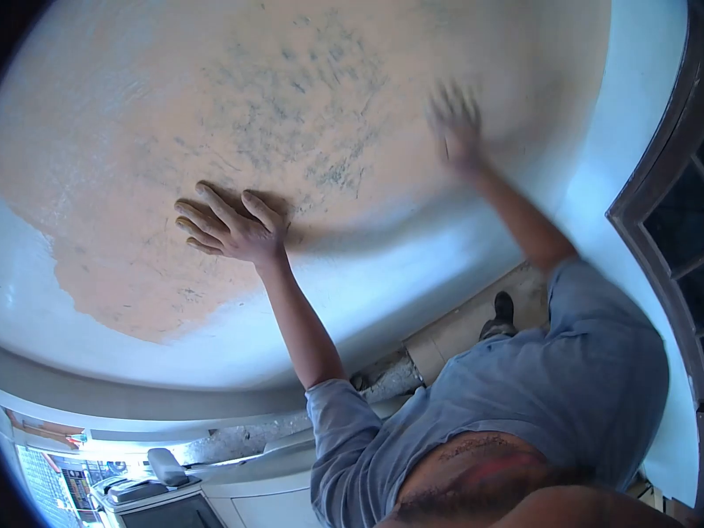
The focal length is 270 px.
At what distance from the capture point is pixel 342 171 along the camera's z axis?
1.184ft

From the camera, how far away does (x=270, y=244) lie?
1.179 ft

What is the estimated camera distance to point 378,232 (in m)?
0.519

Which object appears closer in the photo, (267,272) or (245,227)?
(245,227)

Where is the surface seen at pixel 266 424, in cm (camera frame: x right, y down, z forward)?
(-82.2, 147.7, 208.3)

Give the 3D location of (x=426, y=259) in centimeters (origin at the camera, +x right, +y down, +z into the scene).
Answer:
(20.3, -1.1, 72.1)

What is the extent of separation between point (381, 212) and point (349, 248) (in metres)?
0.098

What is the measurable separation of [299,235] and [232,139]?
20.5 centimetres

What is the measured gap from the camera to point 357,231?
0.490m

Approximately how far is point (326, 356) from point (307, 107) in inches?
14.15

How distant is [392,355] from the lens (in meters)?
1.658

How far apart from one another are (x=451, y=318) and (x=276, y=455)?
1194 mm

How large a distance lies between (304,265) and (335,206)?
14.6 centimetres

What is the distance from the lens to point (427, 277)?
86.8cm

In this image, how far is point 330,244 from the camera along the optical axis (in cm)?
49.2

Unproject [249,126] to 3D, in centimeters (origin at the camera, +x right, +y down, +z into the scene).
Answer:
(-11.3, -14.8, 25.1)

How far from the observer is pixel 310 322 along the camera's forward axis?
0.422m

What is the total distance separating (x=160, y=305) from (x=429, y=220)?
0.568 m

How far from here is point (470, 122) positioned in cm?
33.7
